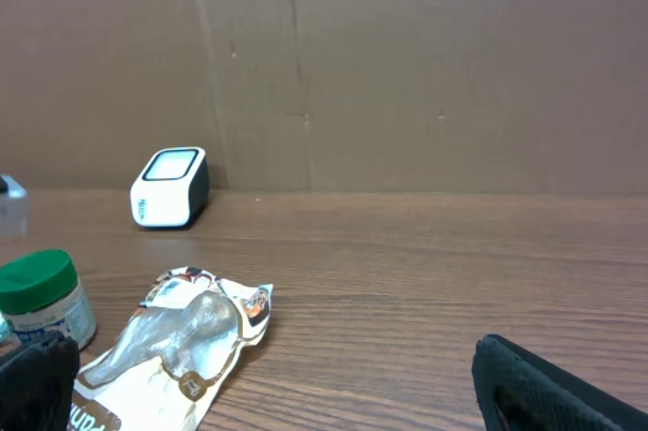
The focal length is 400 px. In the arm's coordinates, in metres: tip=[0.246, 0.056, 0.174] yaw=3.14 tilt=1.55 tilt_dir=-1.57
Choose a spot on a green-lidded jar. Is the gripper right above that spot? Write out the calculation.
Green-lidded jar: pixel (36, 290)
Where the gripper would land: below the picture
Error right in the picture ≈ -0.218 m
Error up in the picture ≈ 0.196 m
Picture right, in the arm's axes = (cos(yaw), sin(yaw)) = (cos(3.14), sin(3.14)) = (-1.000, 0.002)
Picture up, in the arm's axes = (-sin(yaw), cos(yaw)) = (-0.002, -1.000)
Move = error right · picture right + error up · picture up = -0.218 · (-1.000, 0.002) + 0.196 · (-0.002, -1.000) = (0.218, -0.196) m
Goal = tip + move = (0.246, 0.056) + (0.218, -0.196) = (0.464, -0.140) m
Distance to move = √(0.218² + (-0.196)²) = 0.293 m
Lined up (within 0.02 m)? 0.293 ≥ 0.02, so no
